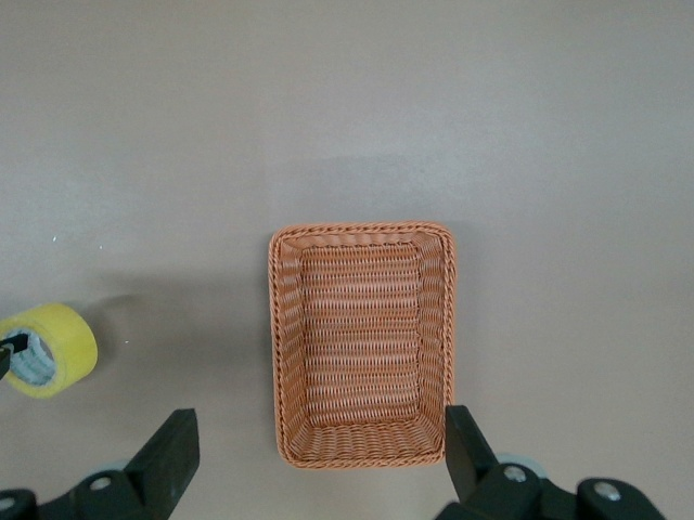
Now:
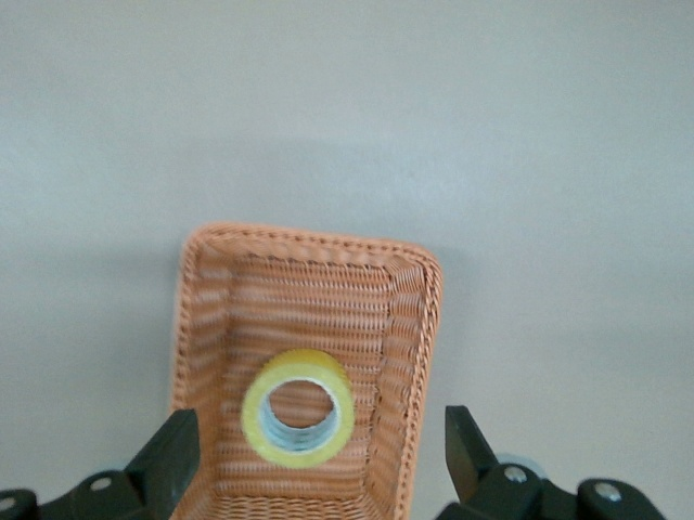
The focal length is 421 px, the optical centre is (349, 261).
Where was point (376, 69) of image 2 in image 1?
[386, 98]
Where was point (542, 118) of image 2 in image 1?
[516, 114]
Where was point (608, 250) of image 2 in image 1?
[582, 206]
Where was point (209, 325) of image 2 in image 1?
[291, 300]
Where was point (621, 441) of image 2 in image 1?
[614, 352]
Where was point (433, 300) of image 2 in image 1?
[450, 260]
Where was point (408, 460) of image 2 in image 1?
[448, 380]
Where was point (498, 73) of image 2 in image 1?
[477, 85]
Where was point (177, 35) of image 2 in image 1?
[240, 96]
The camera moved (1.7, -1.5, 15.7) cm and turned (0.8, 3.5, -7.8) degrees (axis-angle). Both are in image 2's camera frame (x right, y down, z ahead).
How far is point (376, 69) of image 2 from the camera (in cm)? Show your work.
Match in image 1: (386, 98)
Lens distortion: small
Corrected for the turn = (386, 98) rotated by (-0.8, -3.5, 7.8) degrees = (381, 110)
Parallax in y = 110 - 69 = 41 px
Pixels from centre = 110 - 261 = -151 px
Depth = (focal length * move down - pixels from centre * move ahead) / parallax = (421 * (-1.5) - (-151) * 15.7) / 41 = (-631.5 - (-2370.7)) / 41 = 1739.2 / 41 = 42.4 cm
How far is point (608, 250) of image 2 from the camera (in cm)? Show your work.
Match in image 1: (582, 206)
Lens distortion: small
Corrected for the turn = (582, 206) rotated by (-0.8, -3.5, 7.8) degrees = (554, 243)
Parallax in x = 554 - 608 = -54 px
Pixels from centre = 554 - 349 = 205 px
Depth = (focal length * move right - pixels from centre * move ahead) / parallax = (421 * 1.7 - 205 * 15.7) / (-54) = (715.7 - 3218.5) / (-54) = -2502.8 / (-54) = 46.3 cm
